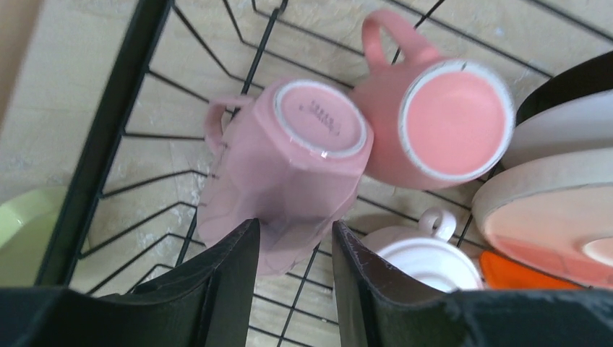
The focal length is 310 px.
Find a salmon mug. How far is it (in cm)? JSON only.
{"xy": [292, 146], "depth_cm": 12.9}
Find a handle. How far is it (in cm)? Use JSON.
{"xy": [420, 52], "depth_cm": 15.3}
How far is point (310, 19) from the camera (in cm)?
25.9
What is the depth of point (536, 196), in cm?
17.4
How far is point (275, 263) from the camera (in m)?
0.155
